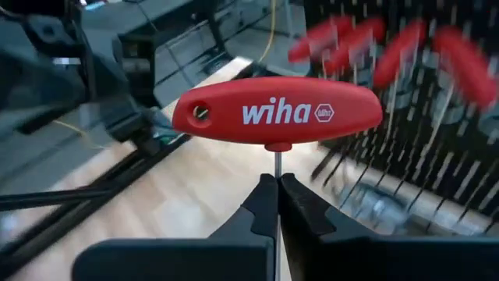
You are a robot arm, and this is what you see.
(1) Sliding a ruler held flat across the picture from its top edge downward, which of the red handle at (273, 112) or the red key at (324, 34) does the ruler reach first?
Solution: the red key
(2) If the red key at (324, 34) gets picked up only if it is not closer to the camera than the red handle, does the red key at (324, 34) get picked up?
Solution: yes
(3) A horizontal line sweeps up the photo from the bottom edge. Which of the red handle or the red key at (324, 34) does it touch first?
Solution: the red handle
